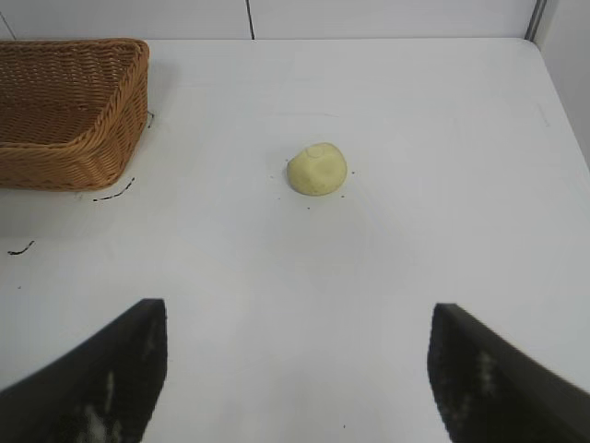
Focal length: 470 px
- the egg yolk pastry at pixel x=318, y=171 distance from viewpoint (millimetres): 478
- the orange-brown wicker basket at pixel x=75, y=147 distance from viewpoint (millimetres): 436
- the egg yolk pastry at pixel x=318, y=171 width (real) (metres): 0.06
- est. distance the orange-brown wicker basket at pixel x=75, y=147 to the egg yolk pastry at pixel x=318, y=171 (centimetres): 23
